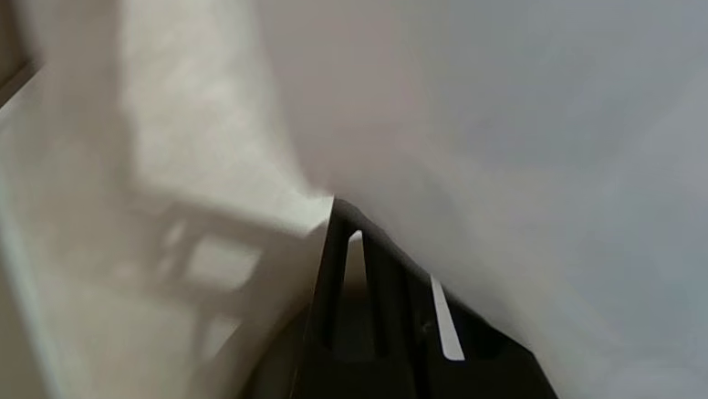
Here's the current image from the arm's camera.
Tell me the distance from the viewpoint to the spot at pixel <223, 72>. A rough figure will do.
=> 50 cm.
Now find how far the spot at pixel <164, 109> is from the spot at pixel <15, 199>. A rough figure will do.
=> 25 cm.
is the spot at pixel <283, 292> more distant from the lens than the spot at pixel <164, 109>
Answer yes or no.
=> Yes.
